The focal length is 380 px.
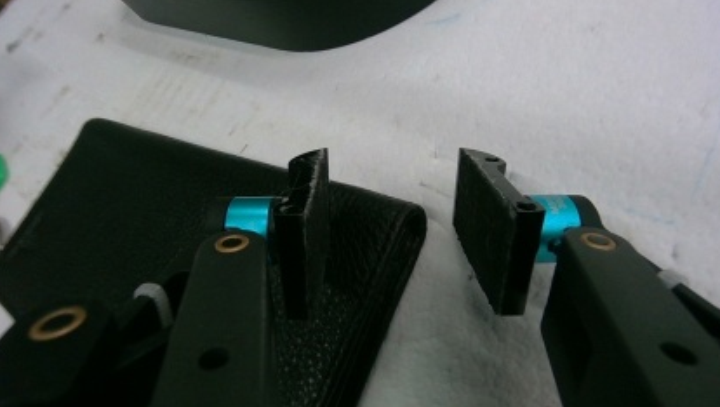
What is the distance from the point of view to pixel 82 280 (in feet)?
0.478

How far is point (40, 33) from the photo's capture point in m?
0.360

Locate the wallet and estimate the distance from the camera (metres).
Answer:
[126,209], 0.153 metres

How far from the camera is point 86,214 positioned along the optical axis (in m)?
0.165

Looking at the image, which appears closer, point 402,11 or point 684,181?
point 684,181

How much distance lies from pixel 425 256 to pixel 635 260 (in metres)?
0.054

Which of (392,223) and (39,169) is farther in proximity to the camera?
(39,169)

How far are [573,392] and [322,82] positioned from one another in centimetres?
13.8

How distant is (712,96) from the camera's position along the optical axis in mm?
96

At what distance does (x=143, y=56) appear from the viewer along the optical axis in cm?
24.5

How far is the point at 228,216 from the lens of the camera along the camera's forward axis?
8.3 centimetres

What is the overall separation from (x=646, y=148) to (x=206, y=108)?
0.181 m

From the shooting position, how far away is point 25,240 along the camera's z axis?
175 millimetres

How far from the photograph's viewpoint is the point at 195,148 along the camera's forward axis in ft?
0.502

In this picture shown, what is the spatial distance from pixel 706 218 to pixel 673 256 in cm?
1.2

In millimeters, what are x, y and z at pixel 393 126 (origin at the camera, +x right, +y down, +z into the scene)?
(12, -28, 135)

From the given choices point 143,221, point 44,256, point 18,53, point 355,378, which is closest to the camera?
point 355,378

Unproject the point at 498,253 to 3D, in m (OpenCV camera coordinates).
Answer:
(0.028, 0.010, 0.076)
